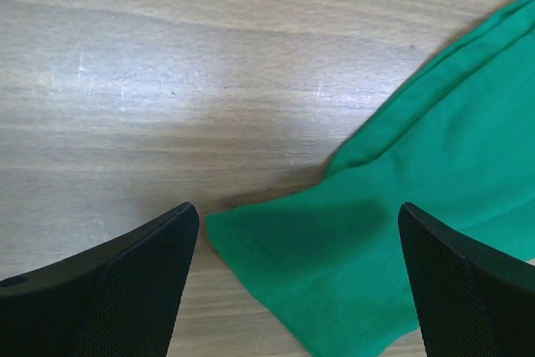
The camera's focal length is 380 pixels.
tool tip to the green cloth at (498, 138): 12 cm
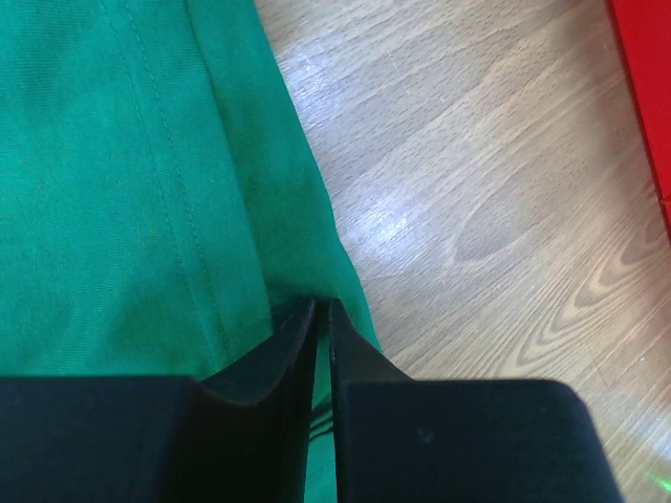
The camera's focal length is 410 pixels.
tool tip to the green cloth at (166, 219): 6 cm
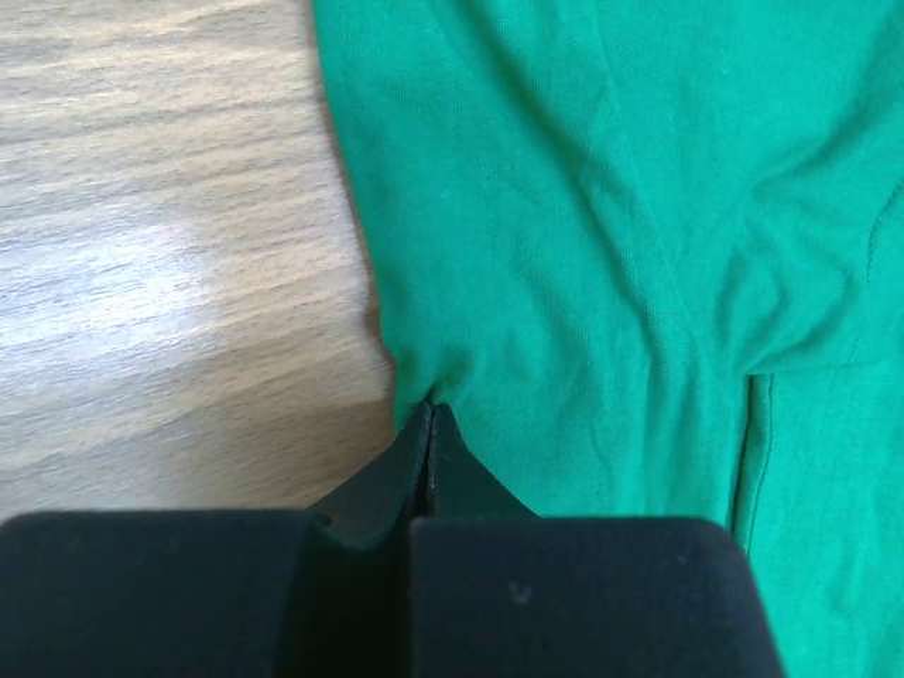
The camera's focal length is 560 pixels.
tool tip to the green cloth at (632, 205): 8 cm
